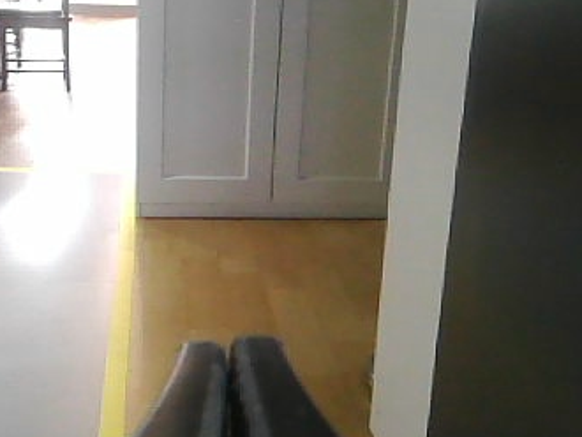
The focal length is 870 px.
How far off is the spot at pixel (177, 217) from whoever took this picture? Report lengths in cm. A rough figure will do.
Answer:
296
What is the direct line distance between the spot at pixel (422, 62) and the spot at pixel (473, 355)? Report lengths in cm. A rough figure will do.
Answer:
58
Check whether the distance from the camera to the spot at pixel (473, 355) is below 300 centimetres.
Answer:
Yes.
